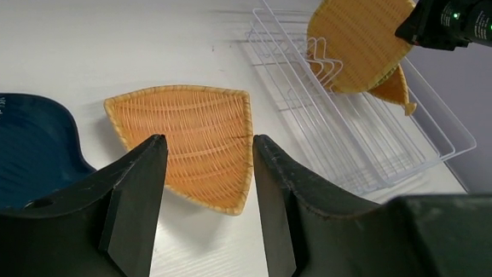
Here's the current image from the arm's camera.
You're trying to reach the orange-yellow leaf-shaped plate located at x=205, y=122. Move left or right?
That's left.

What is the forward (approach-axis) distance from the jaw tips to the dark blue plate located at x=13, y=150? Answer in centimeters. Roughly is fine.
Roughly 11 cm.

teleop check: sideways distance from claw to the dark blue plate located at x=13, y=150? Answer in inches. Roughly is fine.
9 in left.

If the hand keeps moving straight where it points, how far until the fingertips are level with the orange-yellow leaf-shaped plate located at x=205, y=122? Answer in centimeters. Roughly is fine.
20 cm along the approach axis.

